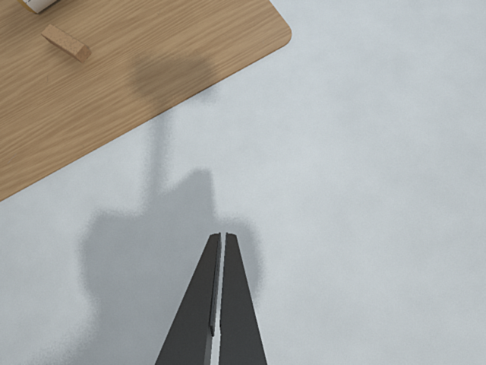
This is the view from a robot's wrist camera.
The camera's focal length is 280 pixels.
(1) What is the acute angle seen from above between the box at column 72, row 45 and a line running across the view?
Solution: 35°.
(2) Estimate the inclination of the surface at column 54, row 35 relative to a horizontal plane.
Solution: 1°.
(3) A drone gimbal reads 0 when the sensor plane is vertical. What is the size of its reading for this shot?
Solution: 74°.
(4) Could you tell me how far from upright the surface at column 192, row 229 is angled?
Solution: 90°.
